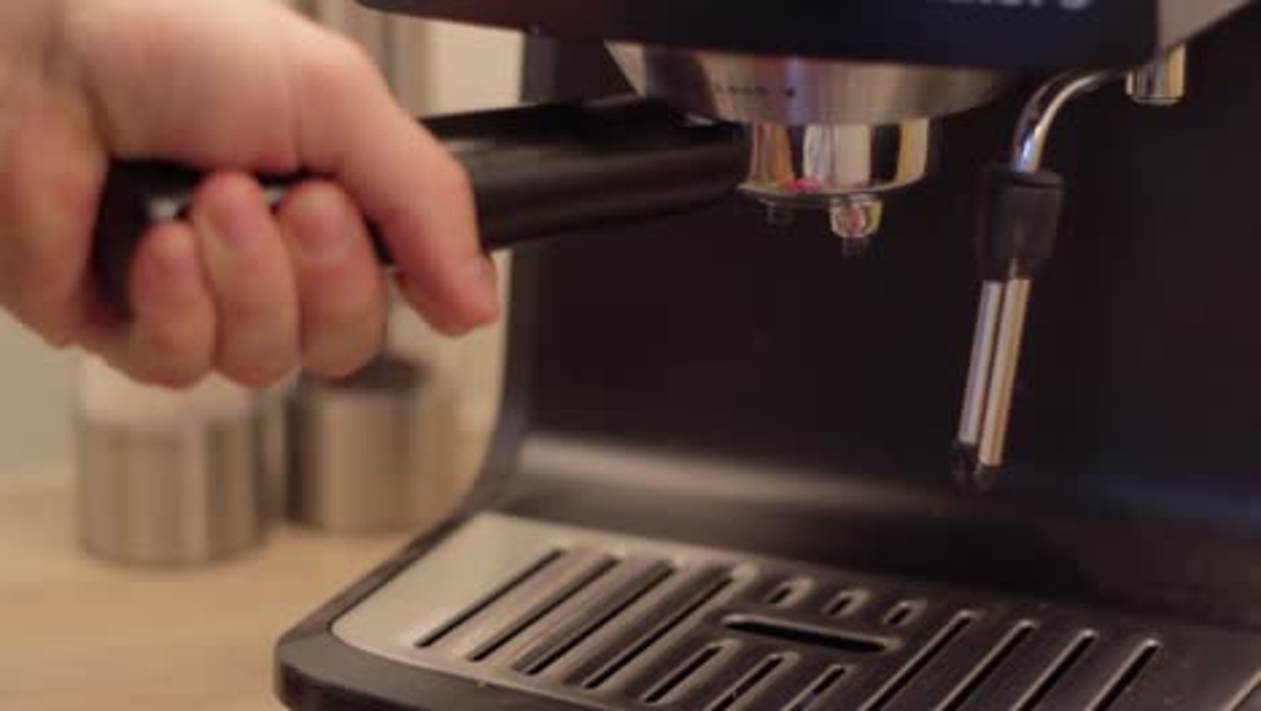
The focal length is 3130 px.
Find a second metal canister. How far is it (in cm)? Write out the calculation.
Pixel: (370, 451)
Edge pixels: (303, 521), (435, 378)
Size in the image = sqrt((435 - 303)^2 + (521 - 378)^2) = 195 px
Actual size ≈ 7.1 cm
Depth = focal length * actual size / size in the image = 3130 * 7.1 / 195 = 114.0 cm
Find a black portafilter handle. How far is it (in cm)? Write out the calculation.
Pixel: (502, 173)
Edge pixels: (98, 222), (745, 146)
Size in the image = sqrt((745 - 98)^2 + (222 - 146)^2) = 651 px
Actual size ≈ 15.3 cm
Depth = focal length * actual size / size in the image = 3130 * 15.3 / 651 = 73.6 cm
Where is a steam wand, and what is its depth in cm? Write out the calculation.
Pixel: (1022, 254)
Edge pixels: (957, 480), (1092, 76)
Size in the image = sqrt((1092 - 957)^2 + (480 - 76)^2) = 426 px
Actual size ≈ 10.7 cm
Depth = focal length * actual size / size in the image = 3130 * 10.7 / 426 = 78.6 cm
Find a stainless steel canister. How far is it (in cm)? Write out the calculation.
Pixel: (168, 469)
Edge pixels: (79, 408), (262, 534)
Size in the image = sqrt((262 - 79)^2 + (534 - 408)^2) = 222 px
Actual size ≈ 7.9 cm
Depth = focal length * actual size / size in the image = 3130 * 7.9 / 222 = 111.4 cm
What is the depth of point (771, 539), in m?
0.952
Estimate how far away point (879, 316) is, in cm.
94.2
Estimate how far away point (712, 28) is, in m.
0.728
